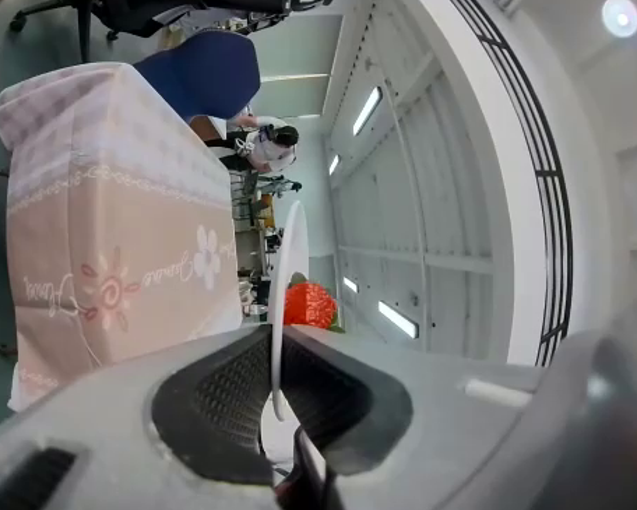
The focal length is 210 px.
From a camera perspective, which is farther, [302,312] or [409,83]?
[409,83]

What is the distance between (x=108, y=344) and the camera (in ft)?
0.59

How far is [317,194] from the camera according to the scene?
4560 mm

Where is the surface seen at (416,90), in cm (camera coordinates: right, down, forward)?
(120.5, -178.4, 190.5)

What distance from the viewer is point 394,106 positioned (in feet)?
7.48

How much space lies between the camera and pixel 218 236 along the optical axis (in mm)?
625

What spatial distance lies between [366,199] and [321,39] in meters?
3.13

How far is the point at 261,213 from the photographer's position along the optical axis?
13.813 feet

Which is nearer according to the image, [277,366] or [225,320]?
[277,366]

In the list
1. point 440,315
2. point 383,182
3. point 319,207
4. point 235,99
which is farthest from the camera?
point 319,207

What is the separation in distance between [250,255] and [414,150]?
9.597 feet

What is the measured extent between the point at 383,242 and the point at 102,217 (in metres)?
4.00

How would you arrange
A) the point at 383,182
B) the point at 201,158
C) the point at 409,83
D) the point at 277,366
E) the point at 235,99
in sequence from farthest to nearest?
the point at 383,182
the point at 409,83
the point at 235,99
the point at 201,158
the point at 277,366

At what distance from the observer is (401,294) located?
3519mm

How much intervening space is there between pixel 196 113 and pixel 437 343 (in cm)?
337.6

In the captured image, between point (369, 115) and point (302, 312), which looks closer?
point (302, 312)

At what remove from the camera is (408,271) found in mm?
3238

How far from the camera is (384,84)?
2345 mm

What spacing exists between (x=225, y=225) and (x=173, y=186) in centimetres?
35.2

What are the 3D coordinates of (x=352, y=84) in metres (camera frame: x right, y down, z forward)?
(0.831, -3.331, 3.428)

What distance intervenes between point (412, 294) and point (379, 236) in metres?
1.29

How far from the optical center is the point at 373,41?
2.31 m

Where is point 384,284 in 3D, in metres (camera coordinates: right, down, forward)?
(1.262, 0.567, 4.062)
